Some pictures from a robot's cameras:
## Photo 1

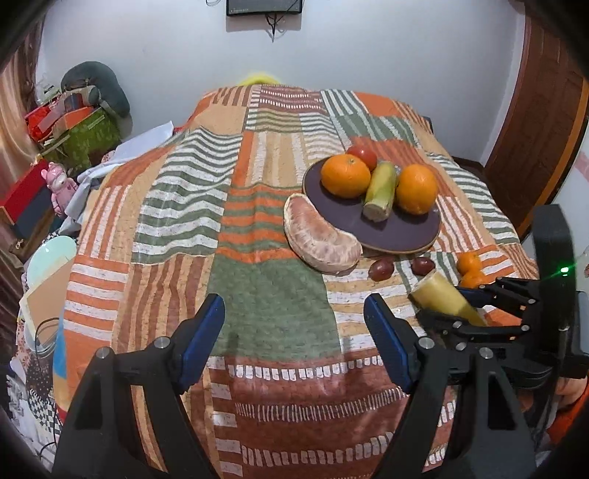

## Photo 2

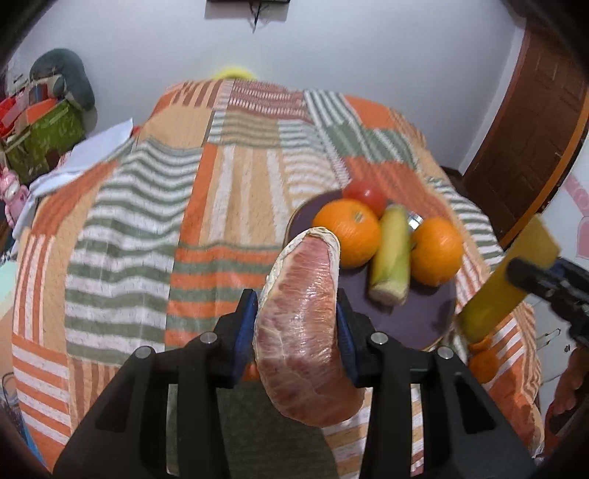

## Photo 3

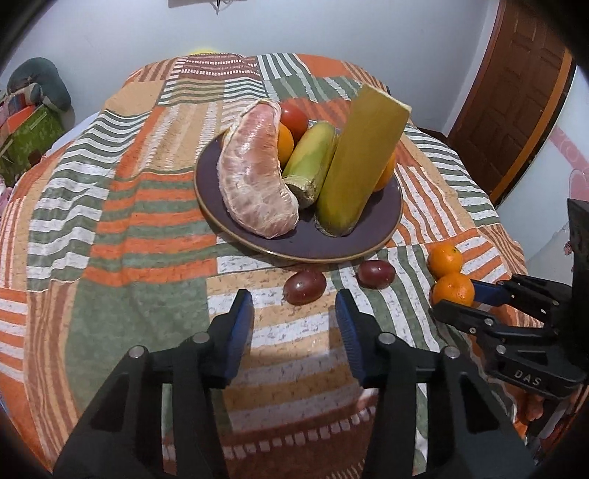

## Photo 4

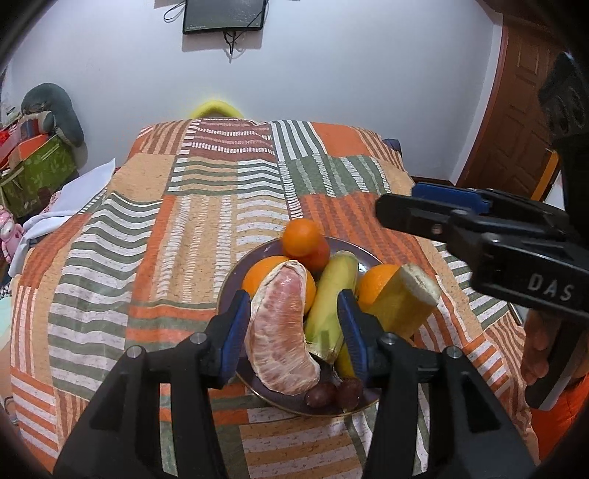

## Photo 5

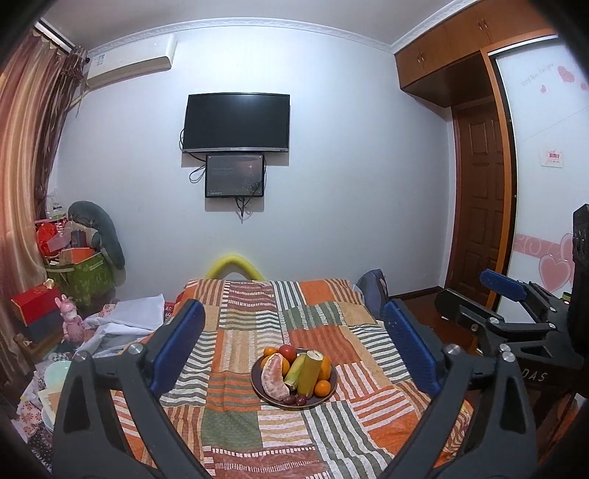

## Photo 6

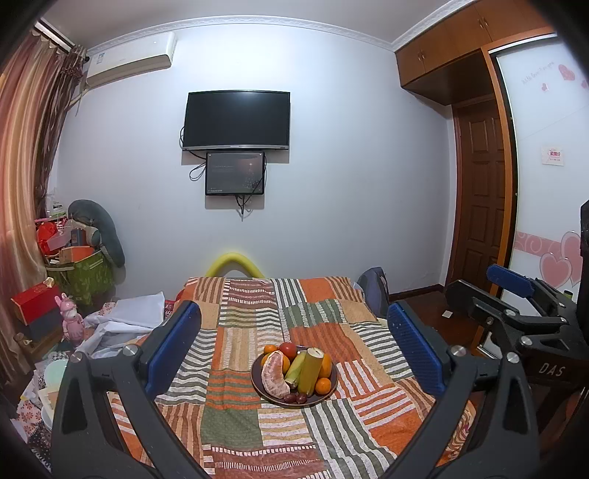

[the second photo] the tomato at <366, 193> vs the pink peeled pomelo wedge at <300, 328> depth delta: 12.7 centimeters
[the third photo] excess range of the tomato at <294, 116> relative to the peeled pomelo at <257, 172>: 6.1 centimeters
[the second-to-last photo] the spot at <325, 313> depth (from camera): 72.7 centimeters
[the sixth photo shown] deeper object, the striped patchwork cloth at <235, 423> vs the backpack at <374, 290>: the backpack
